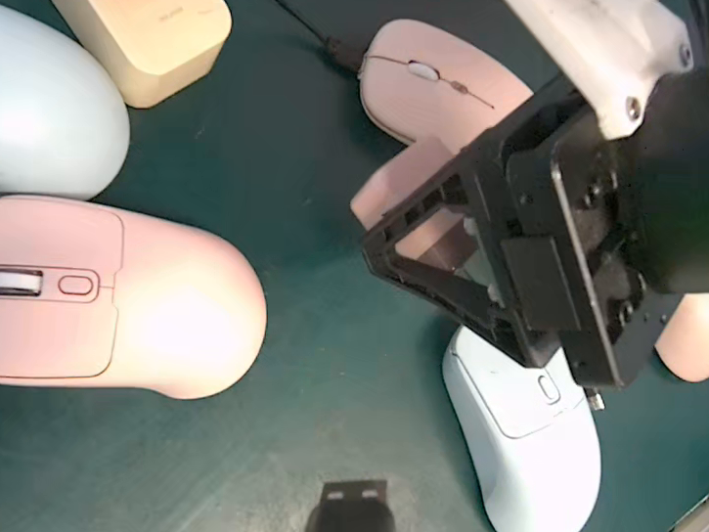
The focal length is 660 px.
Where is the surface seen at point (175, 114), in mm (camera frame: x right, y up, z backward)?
(-72, 56, -258)

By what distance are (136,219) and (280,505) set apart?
116 mm

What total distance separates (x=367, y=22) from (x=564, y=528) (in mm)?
231

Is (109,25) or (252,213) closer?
(109,25)

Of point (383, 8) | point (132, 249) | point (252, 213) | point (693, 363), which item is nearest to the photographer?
point (132, 249)

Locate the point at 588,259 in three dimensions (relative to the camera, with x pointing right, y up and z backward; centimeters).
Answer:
(6.0, 0.1, -17.3)

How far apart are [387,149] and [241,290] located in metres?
0.11

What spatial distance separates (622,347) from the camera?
7.09 inches

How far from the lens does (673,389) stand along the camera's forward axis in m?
0.37

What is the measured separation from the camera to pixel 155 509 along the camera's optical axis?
233mm

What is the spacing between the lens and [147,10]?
23.0 centimetres

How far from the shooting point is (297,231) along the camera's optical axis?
0.28 meters

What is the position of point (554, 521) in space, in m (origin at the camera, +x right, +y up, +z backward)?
(0.086, -0.103, -0.286)

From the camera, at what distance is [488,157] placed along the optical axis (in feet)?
0.60

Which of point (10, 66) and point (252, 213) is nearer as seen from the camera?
point (10, 66)

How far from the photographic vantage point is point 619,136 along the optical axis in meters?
0.17

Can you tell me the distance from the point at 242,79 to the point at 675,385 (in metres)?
0.28

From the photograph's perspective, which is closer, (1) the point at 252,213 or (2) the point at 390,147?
(1) the point at 252,213

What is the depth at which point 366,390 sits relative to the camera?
0.28 m

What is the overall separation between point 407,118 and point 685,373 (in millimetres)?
211

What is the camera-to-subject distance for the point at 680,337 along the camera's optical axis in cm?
35.7

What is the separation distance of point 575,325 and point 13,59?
0.18 metres

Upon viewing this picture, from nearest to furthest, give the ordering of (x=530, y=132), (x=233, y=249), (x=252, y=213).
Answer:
(x=530, y=132) → (x=233, y=249) → (x=252, y=213)
